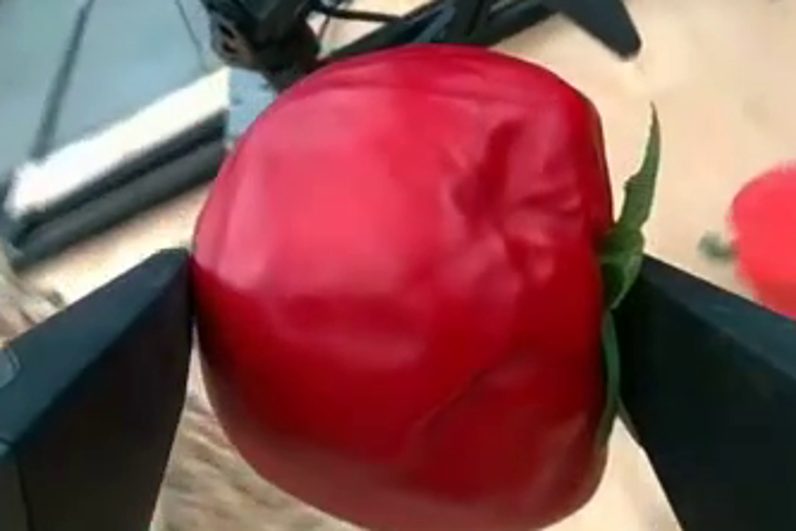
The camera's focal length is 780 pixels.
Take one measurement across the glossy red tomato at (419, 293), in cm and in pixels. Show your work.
Actual span: about 5.1 cm
Edge pixels: (197, 293), (605, 293)
Span in the image = 605 - 197 = 408 px
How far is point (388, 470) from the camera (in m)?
0.09
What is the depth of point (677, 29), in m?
0.53
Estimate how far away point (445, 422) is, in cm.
9.0
